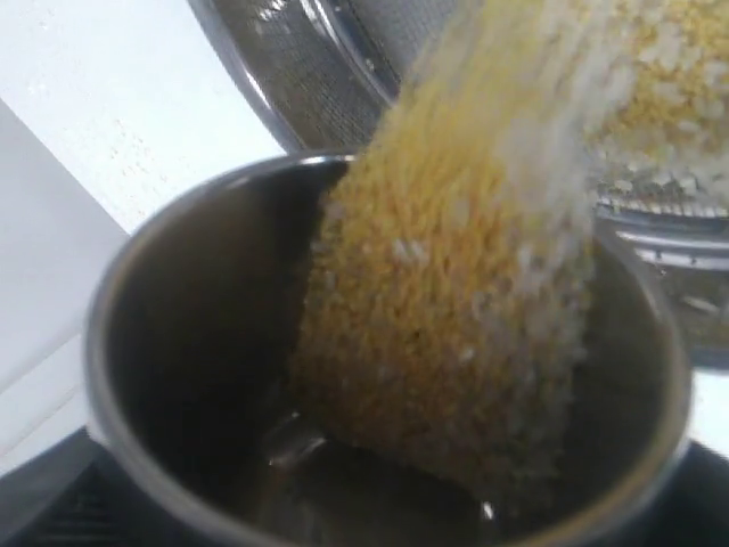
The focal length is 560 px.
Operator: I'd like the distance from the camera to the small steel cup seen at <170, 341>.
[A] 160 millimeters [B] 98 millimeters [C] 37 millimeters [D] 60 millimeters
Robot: [B]
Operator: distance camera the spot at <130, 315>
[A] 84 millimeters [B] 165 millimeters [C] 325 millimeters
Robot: [A]
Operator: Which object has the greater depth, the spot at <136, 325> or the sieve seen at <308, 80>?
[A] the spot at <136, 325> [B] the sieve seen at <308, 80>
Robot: [B]
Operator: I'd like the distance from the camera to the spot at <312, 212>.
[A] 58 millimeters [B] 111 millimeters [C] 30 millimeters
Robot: [B]
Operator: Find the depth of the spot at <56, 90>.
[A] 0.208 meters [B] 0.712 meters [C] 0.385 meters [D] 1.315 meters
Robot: [C]
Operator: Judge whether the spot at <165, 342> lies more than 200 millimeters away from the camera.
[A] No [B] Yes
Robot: [A]
